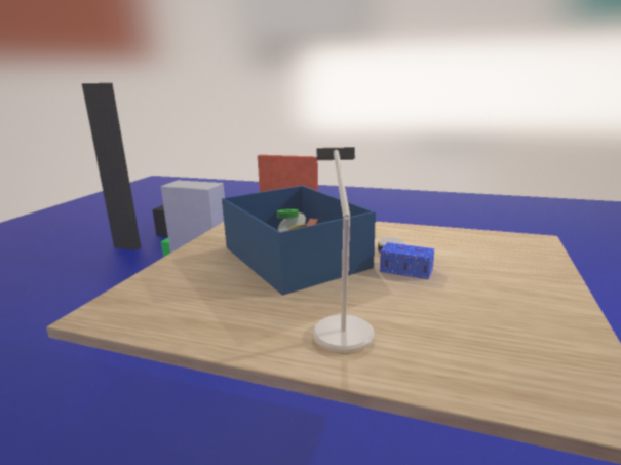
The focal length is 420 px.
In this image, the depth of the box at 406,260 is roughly 1.14 m.
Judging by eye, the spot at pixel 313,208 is 1.43 m from the camera.
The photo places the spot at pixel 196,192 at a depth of 2.53 m.
